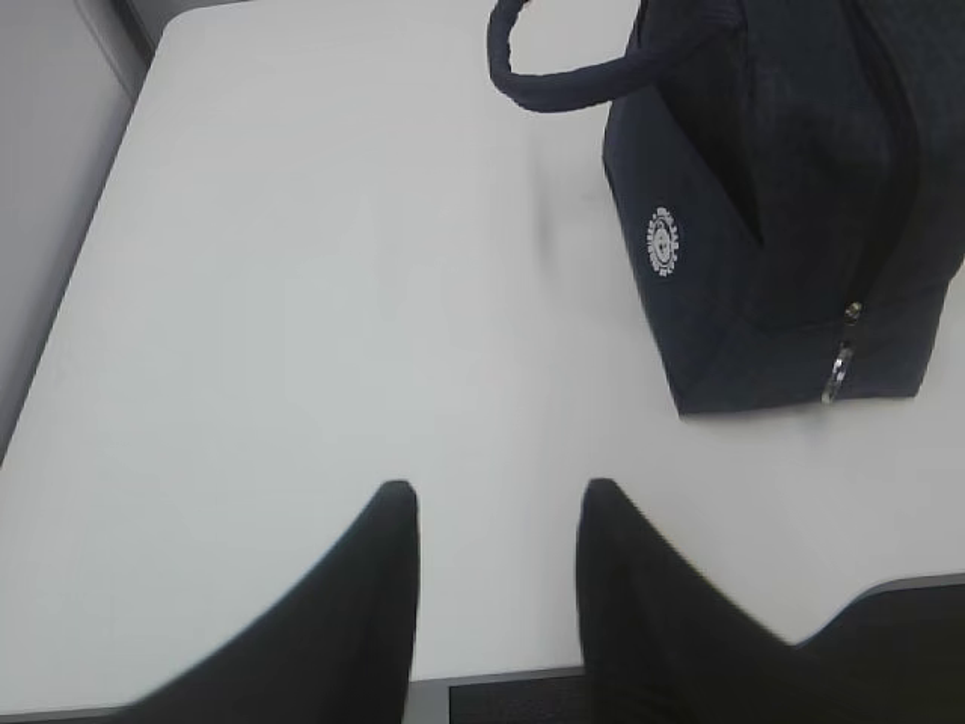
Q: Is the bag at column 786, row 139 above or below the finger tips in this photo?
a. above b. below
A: a
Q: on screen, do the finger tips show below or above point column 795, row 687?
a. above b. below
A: a
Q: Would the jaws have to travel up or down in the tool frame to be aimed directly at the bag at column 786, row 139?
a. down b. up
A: b
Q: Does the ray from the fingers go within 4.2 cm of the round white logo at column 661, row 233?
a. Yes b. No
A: b
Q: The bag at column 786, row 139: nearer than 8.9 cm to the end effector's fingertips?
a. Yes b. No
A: b
